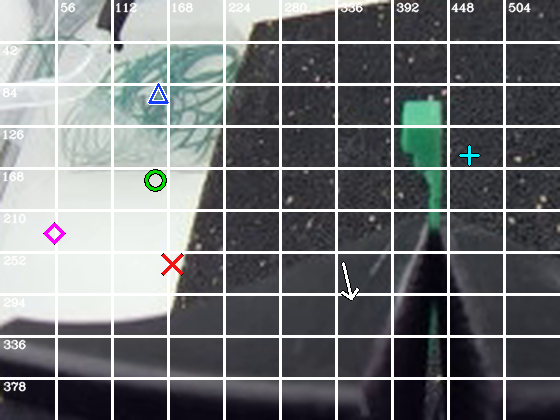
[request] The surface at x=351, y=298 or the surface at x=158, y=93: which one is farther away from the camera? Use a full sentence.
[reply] Between the surface at x=351, y=298 and the surface at x=158, y=93, the one lying at greater depth is the surface at x=158, y=93.
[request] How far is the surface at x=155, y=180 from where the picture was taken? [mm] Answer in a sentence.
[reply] The distance between the camera and the surface at x=155, y=180 comes out to 600 mm.
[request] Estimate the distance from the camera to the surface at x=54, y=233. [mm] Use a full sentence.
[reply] The surface at x=54, y=233 has a depth from the camera of 656 mm.
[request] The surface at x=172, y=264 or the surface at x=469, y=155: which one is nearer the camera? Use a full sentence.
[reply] Between the surface at x=172, y=264 and the surface at x=469, y=155, the one that comes first in depth is the surface at x=469, y=155.
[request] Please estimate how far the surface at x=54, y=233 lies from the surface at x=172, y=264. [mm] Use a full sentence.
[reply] As the crow flies, the surface at x=54, y=233 to the surface at x=172, y=264 is 188 mm.
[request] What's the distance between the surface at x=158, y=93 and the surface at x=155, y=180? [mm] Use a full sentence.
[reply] A string stretched from the surface at x=158, y=93 to the surface at x=155, y=180 would measure 104 mm.
